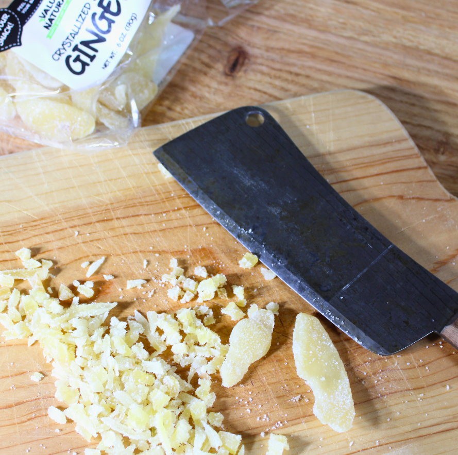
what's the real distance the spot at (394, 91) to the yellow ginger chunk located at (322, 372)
Straight line: 18.6 centimeters.
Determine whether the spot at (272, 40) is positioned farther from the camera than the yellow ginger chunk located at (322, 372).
yes
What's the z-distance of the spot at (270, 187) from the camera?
It's 33.5 centimeters away.
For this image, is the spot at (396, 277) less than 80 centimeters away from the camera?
yes
